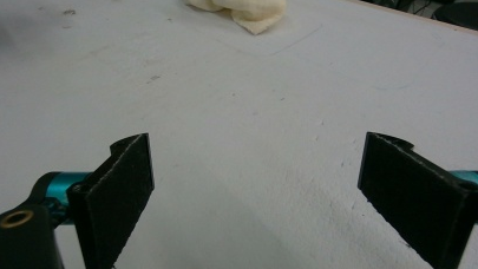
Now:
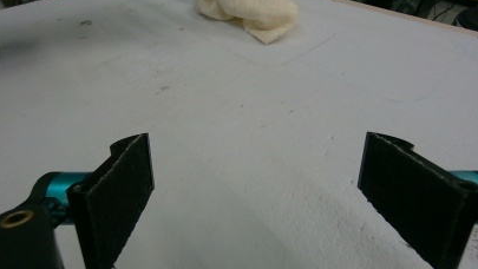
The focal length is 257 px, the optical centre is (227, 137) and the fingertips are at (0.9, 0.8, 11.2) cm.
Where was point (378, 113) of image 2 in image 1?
[365, 100]
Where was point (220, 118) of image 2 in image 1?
[212, 106]
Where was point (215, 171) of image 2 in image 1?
[209, 158]
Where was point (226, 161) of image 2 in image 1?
[219, 147]
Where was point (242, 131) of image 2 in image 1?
[235, 118]
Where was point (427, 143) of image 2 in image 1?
[411, 127]
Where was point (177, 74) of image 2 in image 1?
[167, 64]
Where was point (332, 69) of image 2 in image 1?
[320, 58]
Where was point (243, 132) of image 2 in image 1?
[236, 119]
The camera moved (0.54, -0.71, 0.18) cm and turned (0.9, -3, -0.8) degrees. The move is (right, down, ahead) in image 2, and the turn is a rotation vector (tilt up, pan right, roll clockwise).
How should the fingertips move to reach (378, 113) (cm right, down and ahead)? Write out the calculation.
Match in image 1: (365, 100)
Lens distortion: small
Corrected for the turn = (365, 100) rotated by (-0.9, 3, 0.8) degrees = (383, 105)
Disparity in y = 105 - 113 = -8 px, too small to triangulate
Depth ~ 22.2 cm
Right of the camera = (x - centre x) * depth / focal length = (378 - 227) * 22.2 / 257 = 13.0 cm
Down from the camera = (y - centre y) * depth / focal length = (113 - 137) * 22.2 / 257 = -2.1 cm
Offset = (right, down, depth) - fingertips = (13.0, -2.1, 22.2) - (0.9, 0.8, 11.2) = (12.1, -2.9, 11.0) cm
Would closing now pinch that exact spot? no
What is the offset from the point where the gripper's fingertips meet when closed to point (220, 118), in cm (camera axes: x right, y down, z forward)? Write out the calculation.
Match in image 1: (212, 106)
Lens distortion: small
Corrected for the turn = (212, 106) rotated by (-0.9, 3, 0.8) degrees = (226, 110)
Disparity in y = 110 - 118 = -8 px, too small to triangulate
Depth ~ 22.2 cm
Right of the camera = (x - centre x) * depth / focal length = (220 - 227) * 22.2 / 257 = -0.6 cm
Down from the camera = (y - centre y) * depth / focal length = (118 - 137) * 22.2 / 257 = -1.6 cm
Offset = (right, down, depth) - fingertips = (-0.6, -1.6, 22.2) - (0.9, 0.8, 11.2) = (-1.5, -2.4, 11.0) cm
Would closing now pinch that exact spot? no
